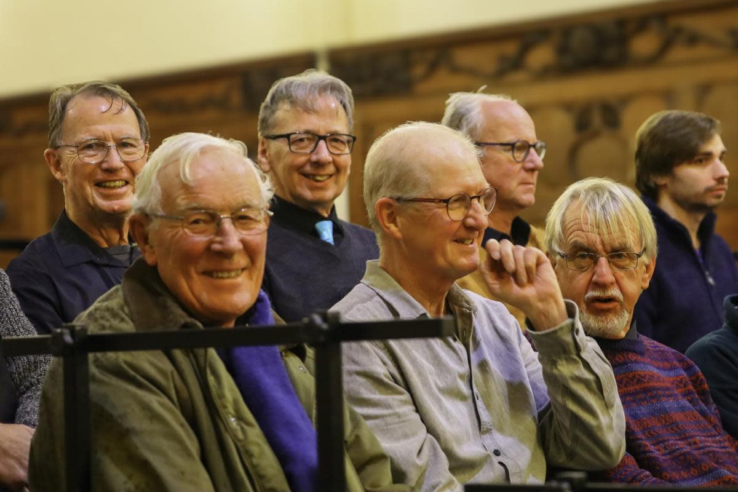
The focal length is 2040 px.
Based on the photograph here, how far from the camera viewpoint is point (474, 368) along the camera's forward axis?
4168mm

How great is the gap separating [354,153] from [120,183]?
662cm

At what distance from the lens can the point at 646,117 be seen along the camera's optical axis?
1008 cm

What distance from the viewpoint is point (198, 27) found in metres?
12.4

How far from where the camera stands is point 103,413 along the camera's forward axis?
126 inches

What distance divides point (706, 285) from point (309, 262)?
183cm

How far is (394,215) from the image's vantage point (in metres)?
4.27

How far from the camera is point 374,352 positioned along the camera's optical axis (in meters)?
3.95

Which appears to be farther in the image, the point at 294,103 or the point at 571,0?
the point at 571,0

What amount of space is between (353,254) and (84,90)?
37.1 inches

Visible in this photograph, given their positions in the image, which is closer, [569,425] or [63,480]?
[63,480]

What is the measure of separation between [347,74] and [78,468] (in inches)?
344

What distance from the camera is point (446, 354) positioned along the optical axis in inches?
162

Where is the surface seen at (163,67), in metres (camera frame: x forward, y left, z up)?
(12.53, 1.26, 1.10)

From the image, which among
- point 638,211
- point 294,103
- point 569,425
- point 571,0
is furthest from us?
point 571,0

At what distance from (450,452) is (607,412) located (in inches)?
13.8

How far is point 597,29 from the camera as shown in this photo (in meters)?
10.1

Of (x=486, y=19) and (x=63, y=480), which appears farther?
(x=486, y=19)

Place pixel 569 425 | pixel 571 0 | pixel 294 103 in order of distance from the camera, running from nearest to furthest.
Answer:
pixel 569 425 → pixel 294 103 → pixel 571 0

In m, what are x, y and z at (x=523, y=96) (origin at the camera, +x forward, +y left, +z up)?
(10.65, -0.81, 0.78)

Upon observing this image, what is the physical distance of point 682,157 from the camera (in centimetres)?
679

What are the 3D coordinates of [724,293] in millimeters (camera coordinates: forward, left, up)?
(7082, -1233, -165)

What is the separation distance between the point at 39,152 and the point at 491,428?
9614 millimetres
